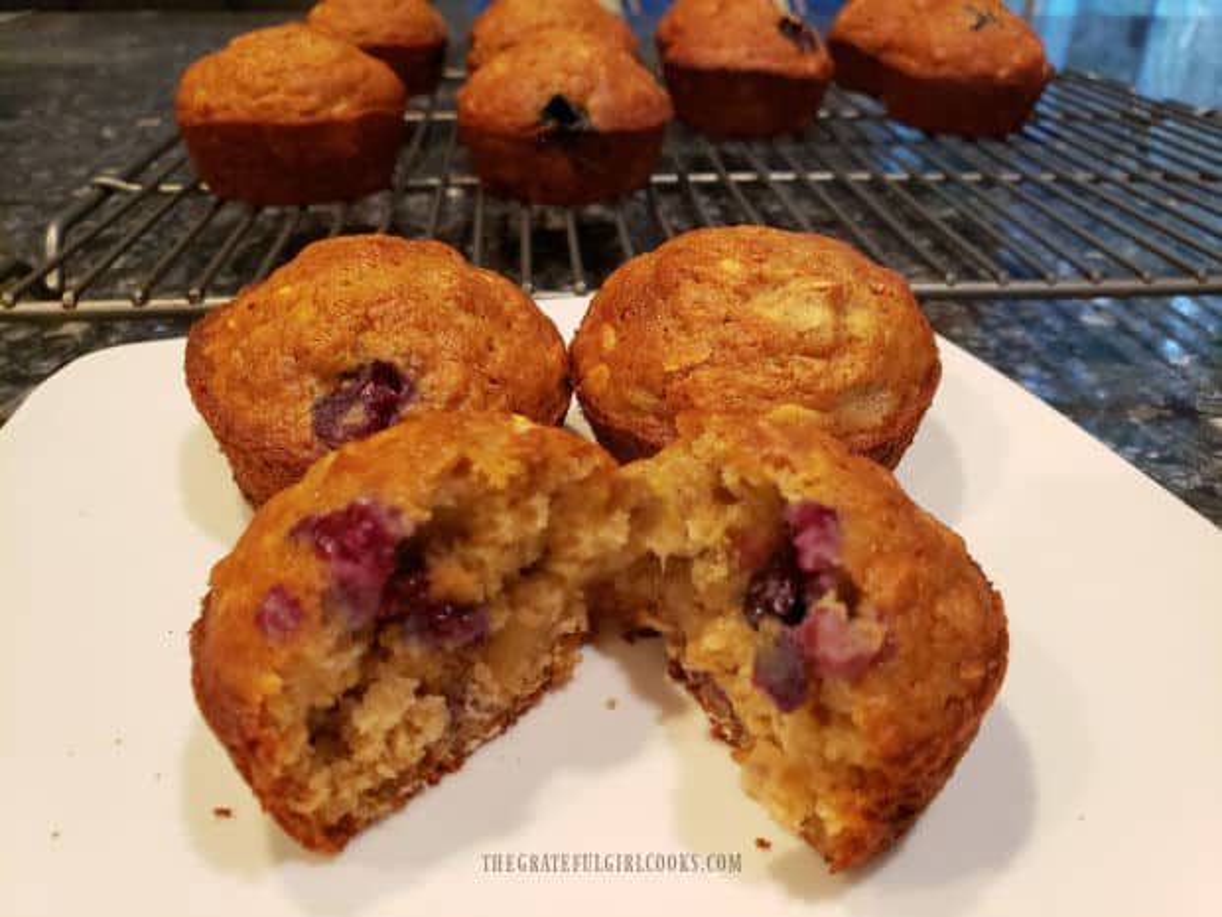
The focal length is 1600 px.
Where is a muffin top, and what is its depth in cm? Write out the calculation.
Location: (369, 346)
Opposite edges: (188, 365), (554, 330)
Size in the image = sqrt((554 - 188)^2 + (365 - 330)^2) = 368 px
Actual size: about 7.0 cm
Depth = focal length * actual size / size in the image = 1600 * 7.0 / 368 = 30.4 cm
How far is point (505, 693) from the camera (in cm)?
27.6
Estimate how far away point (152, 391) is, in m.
0.34
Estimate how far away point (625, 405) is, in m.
0.31
